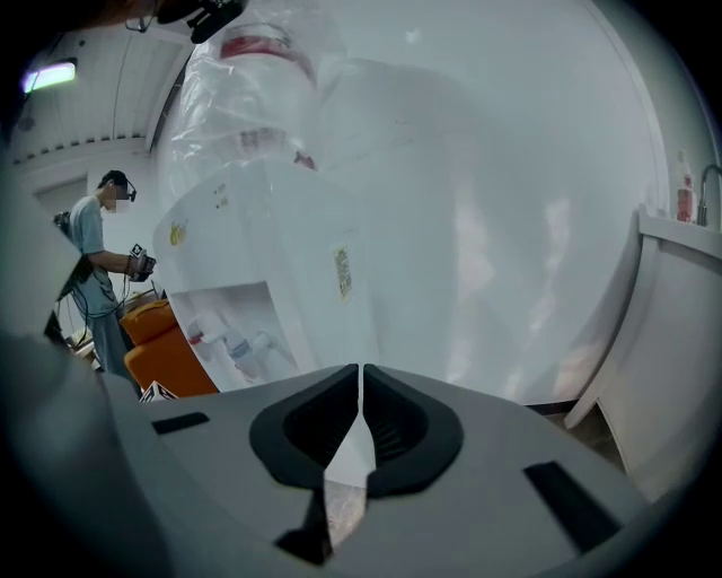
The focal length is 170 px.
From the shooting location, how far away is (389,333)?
0.47m

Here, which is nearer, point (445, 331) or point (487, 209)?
point (487, 209)

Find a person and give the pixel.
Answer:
[100,260]

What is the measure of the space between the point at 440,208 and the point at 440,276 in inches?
6.05

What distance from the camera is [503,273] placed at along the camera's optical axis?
1.072ft

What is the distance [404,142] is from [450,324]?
17.83 inches

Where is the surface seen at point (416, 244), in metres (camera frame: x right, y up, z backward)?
(0.126, 0.095, -0.377)

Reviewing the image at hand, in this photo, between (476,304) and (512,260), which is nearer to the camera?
(512,260)

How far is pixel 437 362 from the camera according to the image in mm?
454

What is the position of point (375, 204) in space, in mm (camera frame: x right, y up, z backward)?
(31, 190, -380)

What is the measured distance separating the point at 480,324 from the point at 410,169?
0.41 meters

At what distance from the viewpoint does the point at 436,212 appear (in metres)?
0.34

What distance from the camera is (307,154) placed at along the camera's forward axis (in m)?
0.39

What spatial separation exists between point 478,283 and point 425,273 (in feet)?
0.42

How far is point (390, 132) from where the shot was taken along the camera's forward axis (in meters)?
0.31

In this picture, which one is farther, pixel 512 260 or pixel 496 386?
pixel 496 386

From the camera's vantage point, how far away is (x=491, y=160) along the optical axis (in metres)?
0.27

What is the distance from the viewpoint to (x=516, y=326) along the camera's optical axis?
345 millimetres
